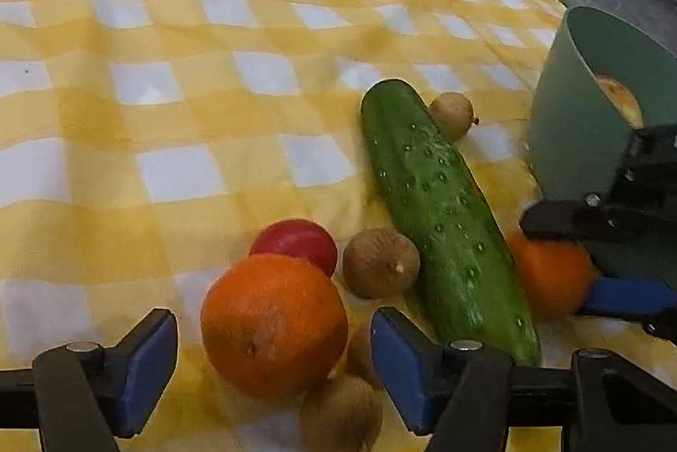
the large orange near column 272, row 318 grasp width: 4.2 cm
